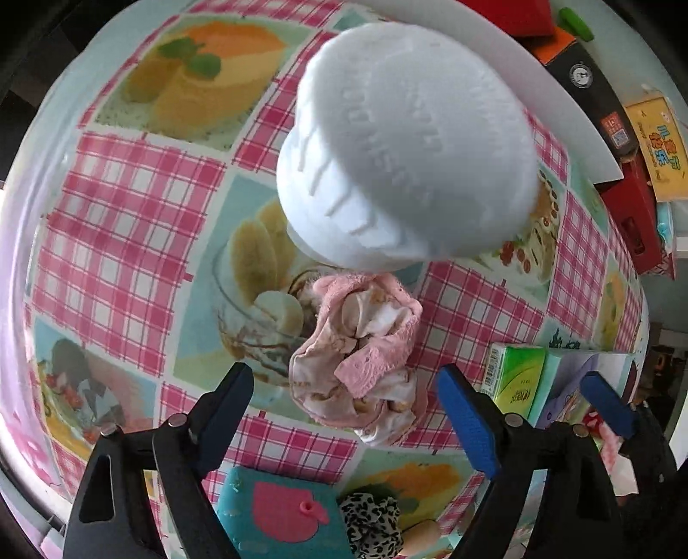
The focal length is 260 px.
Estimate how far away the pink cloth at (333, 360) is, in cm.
12.0
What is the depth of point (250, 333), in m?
0.13
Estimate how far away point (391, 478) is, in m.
0.15
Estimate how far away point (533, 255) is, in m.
0.16
